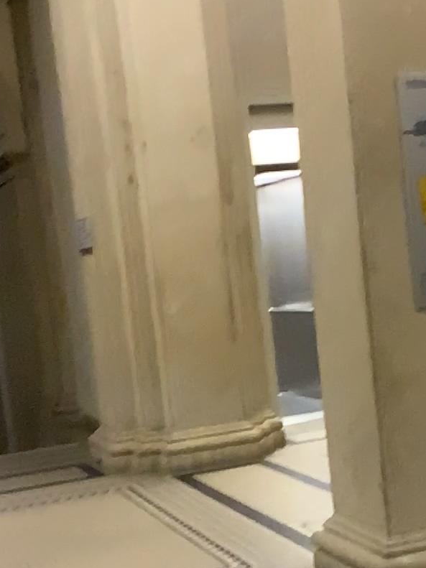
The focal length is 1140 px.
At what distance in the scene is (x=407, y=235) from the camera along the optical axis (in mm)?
4436

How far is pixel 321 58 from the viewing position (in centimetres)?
450

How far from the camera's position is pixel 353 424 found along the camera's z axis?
4.51 metres

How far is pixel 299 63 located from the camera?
14.9 feet

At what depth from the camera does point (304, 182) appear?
4.73m
